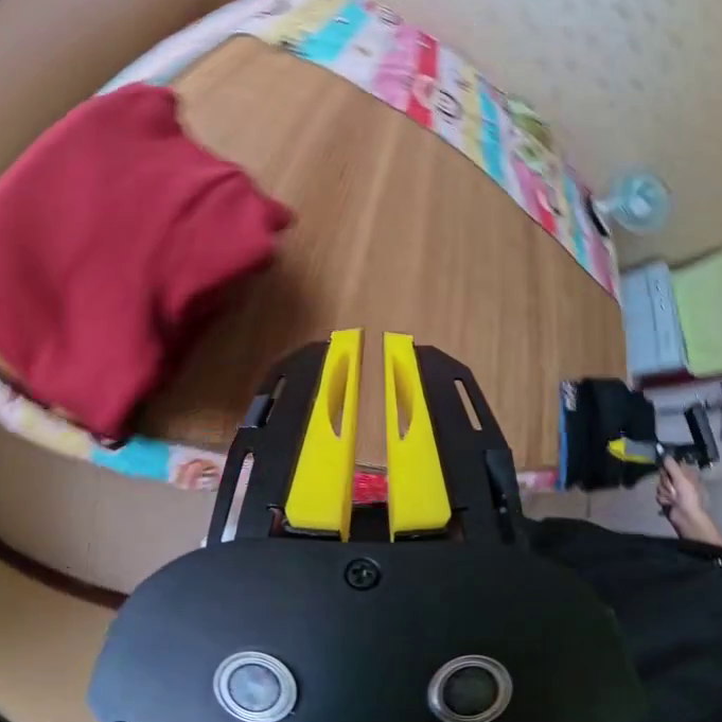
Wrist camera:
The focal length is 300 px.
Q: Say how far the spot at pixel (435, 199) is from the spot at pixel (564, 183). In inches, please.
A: 49.0 in.
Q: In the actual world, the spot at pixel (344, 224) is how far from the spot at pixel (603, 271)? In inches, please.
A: 63.0 in.
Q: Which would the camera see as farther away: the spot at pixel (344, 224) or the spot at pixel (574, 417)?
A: The spot at pixel (574, 417).
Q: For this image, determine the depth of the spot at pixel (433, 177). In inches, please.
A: 25.9 in.
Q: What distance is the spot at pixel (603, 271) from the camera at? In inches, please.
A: 50.3 in.
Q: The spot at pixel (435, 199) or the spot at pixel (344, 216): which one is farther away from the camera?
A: The spot at pixel (435, 199).
